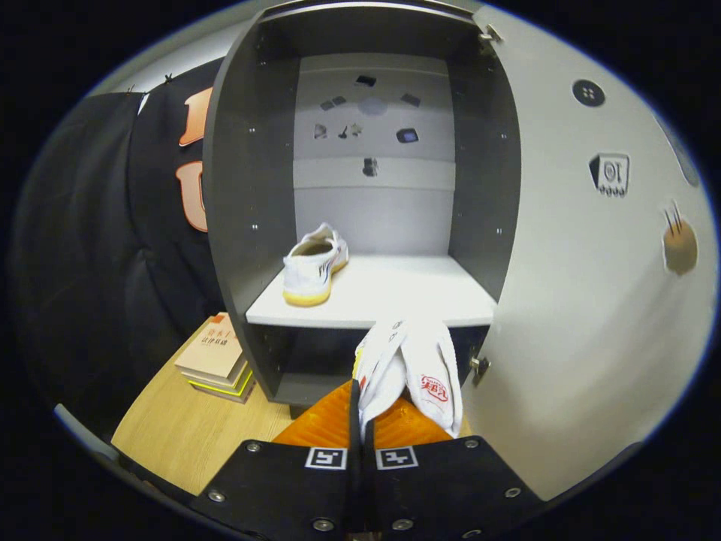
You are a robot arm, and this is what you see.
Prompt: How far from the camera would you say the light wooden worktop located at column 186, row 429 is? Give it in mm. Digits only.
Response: 318

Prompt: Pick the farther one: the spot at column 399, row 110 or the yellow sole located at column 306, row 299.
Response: spot at column 399, row 110

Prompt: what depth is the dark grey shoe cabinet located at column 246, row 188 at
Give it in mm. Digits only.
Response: 285

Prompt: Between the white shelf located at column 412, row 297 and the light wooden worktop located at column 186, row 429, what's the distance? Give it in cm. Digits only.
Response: 57.6

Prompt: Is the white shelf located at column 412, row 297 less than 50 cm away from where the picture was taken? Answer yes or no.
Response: Yes.

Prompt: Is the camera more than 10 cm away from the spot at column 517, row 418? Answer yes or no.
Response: Yes.

